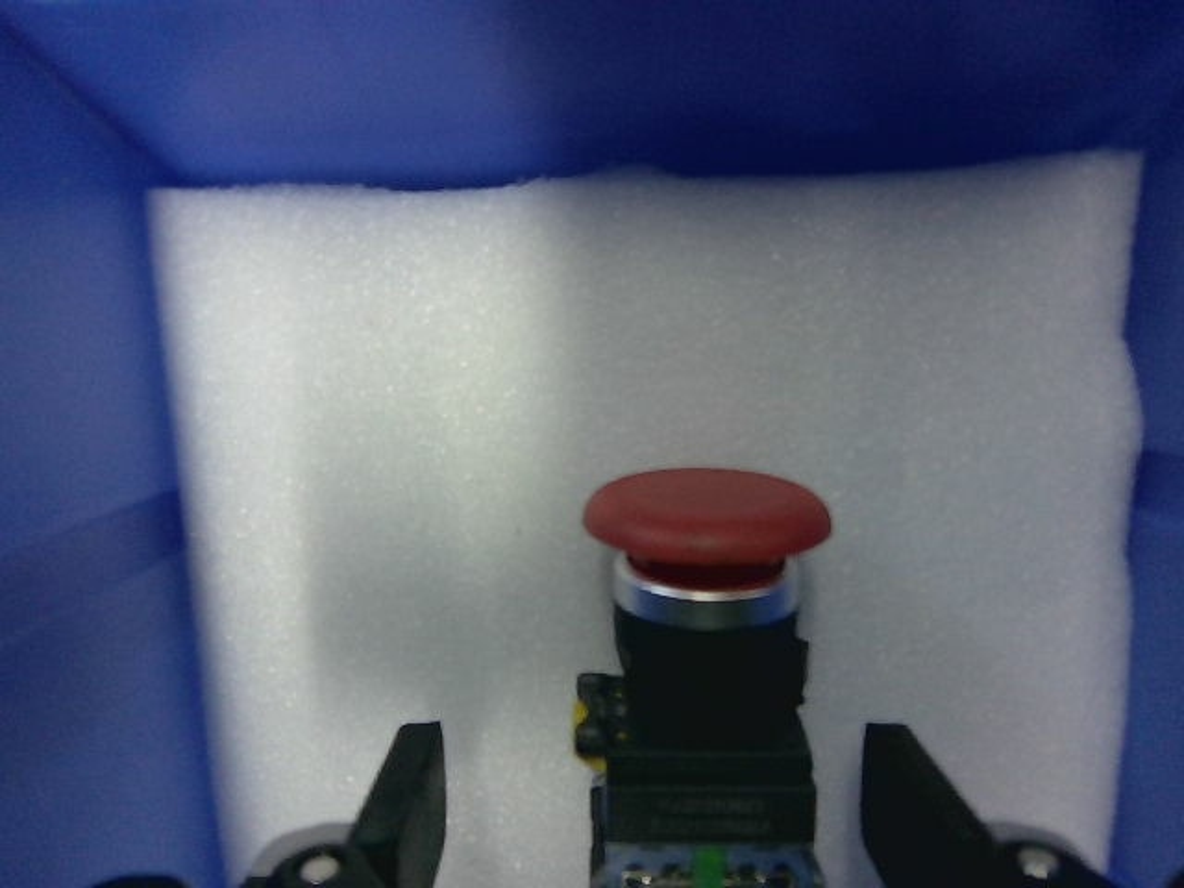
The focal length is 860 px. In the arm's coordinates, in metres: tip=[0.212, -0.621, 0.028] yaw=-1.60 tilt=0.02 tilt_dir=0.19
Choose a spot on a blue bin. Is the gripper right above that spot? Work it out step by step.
Blue bin: pixel (130, 97)
Spot straight below the gripper: (663, 755)
Gap right in the picture ≈ -0.081 m
Gap up in the picture ≈ 0.115 m
Picture right, in the arm's axes = (cos(yaw), sin(yaw)) = (cos(-1.60), sin(-1.60)) = (-0.029, -1.000)
Picture up, in the arm's axes = (-sin(yaw), cos(yaw)) = (1.000, -0.029)
Move = gap right * picture right + gap up * picture up = -0.081 * (-0.029, -1.000) + 0.115 * (1.000, -0.029) = (0.117, 0.078) m
Target = tip + move = (0.212, -0.621) + (0.117, 0.078) = (0.329, -0.543) m
Length of the move = sqrt(0.117^2 + 0.078^2) = 0.141 m
Lined up (within 0.02 m)? 0.141 >= 0.02, so no
